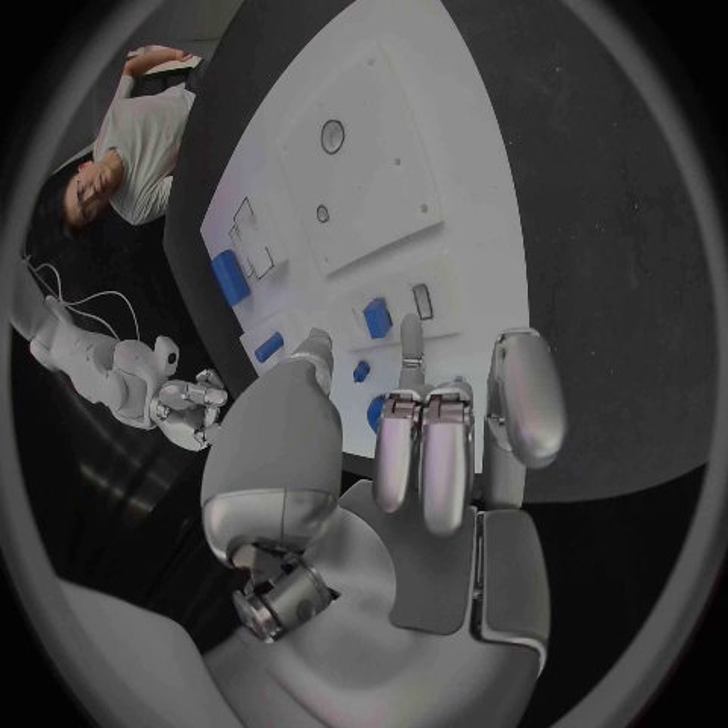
[request] Could you estimate how much farther pixel x=266, y=246 is from the camera than pixel x=369, y=232?
[reply] 3.7 cm.
[request] Please compute the straight-line distance between pixel x=343, y=199 and pixel x=343, y=240.
[reply] 2.7 cm.
[request] distance pixel x=243, y=378 and pixel x=266, y=246
[reply] 34.1 cm.
[request] how far away is pixel x=343, y=199 from the camera in this shot
[reply] 13.7 cm.
[request] How far is pixel x=243, y=378 from me, looking through this camera?
[reply] 43.4 cm.
